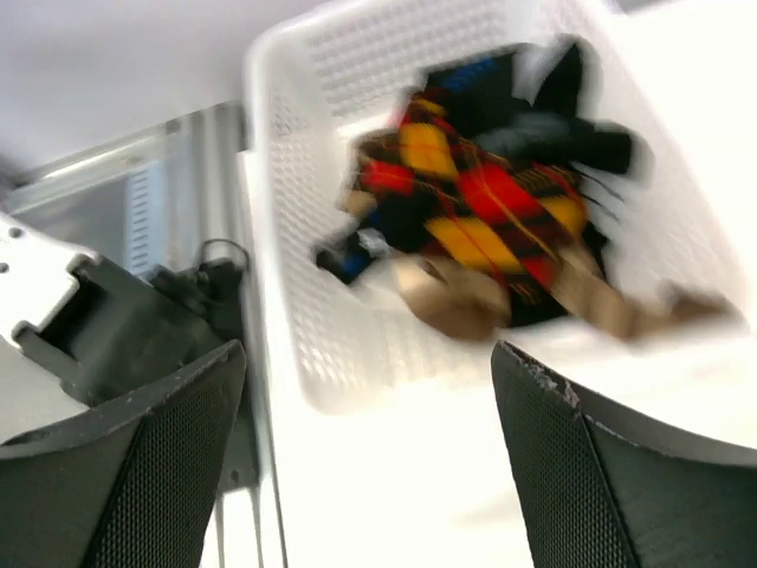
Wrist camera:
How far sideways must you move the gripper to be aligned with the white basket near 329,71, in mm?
42 millimeters to the left, approximately.

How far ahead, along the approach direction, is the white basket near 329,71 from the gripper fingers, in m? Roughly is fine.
0.36 meters ahead.

